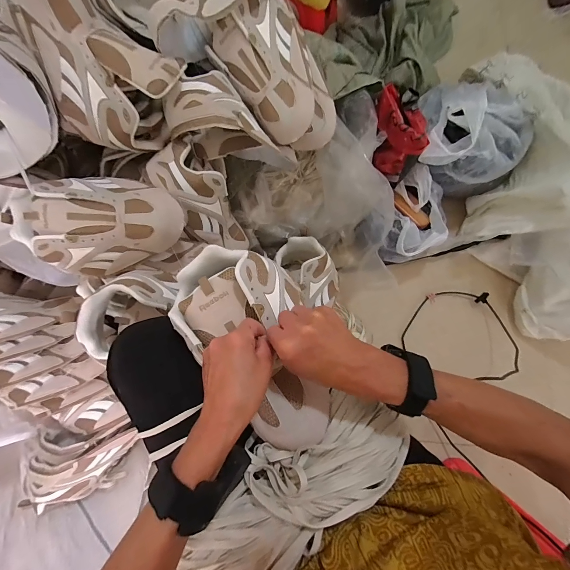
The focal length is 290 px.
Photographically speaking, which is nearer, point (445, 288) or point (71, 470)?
point (71, 470)

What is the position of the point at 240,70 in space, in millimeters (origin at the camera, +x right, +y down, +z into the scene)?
(-75, -362, 485)

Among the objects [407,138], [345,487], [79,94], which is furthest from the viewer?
[407,138]

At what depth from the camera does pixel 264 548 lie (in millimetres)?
281

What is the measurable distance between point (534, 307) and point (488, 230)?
211 millimetres

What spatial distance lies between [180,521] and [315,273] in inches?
18.96

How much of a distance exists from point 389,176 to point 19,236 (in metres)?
0.72

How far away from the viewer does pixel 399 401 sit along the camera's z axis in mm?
269

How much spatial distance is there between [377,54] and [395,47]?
0.07 meters

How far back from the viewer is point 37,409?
0.51m

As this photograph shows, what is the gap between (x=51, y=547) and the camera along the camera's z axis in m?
0.48

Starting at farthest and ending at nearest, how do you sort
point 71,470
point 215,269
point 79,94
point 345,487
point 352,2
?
point 352,2, point 71,470, point 79,94, point 215,269, point 345,487

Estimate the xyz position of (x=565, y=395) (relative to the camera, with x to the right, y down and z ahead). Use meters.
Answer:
(0.678, 0.267, 0.691)

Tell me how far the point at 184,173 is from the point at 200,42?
26.7cm

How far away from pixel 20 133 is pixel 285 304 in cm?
53.7

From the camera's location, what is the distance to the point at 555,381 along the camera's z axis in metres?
0.70

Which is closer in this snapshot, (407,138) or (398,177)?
(407,138)

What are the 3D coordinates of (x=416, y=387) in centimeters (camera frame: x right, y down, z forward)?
(12.2, 9.5, 26.4)

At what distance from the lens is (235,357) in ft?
0.85

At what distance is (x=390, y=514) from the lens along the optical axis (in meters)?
0.30

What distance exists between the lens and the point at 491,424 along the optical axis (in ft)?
0.85

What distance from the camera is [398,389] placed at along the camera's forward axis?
0.27 meters

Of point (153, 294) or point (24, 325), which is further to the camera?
point (24, 325)
